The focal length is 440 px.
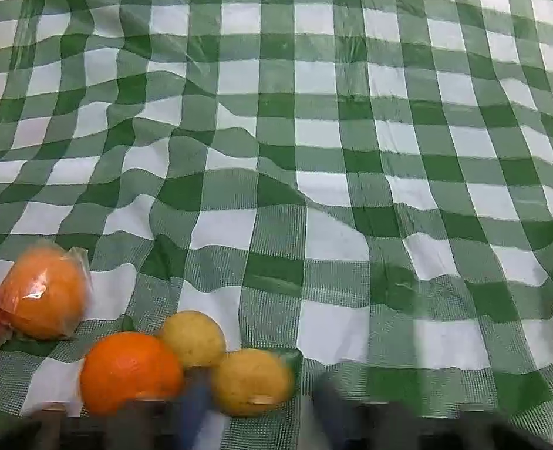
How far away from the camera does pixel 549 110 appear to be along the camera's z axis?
0.328 meters

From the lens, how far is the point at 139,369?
131 millimetres

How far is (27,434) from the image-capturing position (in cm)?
6.9

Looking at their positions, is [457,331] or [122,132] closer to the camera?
[457,331]

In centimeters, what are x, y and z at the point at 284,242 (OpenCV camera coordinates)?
(0.4, 0.9, 22.7)

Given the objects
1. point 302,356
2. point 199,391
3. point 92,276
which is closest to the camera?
point 199,391

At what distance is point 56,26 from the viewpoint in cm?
34.5

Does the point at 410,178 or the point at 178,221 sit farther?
the point at 410,178

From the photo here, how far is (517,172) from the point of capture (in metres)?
0.287

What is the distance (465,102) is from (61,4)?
0.371 metres

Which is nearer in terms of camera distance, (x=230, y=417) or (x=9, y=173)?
(x=230, y=417)

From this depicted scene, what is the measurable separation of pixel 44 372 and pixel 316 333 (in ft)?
0.372

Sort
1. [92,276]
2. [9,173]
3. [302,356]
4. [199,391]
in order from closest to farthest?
[199,391]
[302,356]
[92,276]
[9,173]

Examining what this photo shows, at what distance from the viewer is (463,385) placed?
0.530 feet

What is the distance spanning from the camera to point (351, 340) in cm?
17.8

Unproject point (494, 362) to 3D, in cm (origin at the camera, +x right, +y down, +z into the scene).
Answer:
(9.8, 5.9, 17.1)

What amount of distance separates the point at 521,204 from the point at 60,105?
1.183 feet

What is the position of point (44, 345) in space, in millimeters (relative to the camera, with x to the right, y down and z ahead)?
(-98, 48, 161)

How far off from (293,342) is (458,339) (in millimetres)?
77

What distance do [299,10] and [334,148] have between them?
0.141m

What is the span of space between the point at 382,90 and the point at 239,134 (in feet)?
0.410

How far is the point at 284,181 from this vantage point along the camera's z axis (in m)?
0.277

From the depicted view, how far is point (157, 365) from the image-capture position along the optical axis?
0.135m
